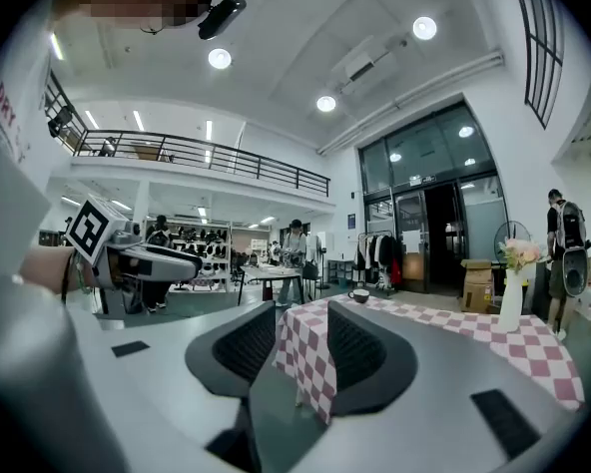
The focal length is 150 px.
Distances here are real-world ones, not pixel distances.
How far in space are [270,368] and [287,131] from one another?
5746 mm

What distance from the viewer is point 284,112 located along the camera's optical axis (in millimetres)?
4239

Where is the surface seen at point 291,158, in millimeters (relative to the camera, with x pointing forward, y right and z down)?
(4597, -159, -2573)

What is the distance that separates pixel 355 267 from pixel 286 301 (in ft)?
7.489

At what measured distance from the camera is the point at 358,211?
4.200 meters

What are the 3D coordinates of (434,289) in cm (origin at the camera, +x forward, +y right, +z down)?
(260.0, 315.2, 126.1)

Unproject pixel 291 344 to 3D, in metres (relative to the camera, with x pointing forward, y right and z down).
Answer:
(0.692, -0.026, 0.561)

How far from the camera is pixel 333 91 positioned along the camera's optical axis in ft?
10.679

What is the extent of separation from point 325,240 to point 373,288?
2.099 meters

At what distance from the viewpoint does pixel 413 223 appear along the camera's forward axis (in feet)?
10.083

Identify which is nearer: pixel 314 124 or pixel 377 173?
pixel 377 173

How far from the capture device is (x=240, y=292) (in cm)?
264.0

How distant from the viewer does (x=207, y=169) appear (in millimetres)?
2964

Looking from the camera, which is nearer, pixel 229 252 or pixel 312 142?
pixel 229 252

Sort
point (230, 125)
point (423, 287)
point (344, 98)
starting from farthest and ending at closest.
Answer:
point (230, 125) → point (344, 98) → point (423, 287)

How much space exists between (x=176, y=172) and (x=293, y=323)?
3.691m

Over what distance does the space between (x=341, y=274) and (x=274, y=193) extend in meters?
3.117

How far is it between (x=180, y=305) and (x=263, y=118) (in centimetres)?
539.0

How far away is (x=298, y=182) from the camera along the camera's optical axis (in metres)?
4.673

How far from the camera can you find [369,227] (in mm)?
4196

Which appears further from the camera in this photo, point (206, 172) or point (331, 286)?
point (331, 286)

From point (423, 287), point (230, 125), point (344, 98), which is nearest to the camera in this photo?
point (423, 287)

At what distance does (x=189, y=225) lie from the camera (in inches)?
141.98
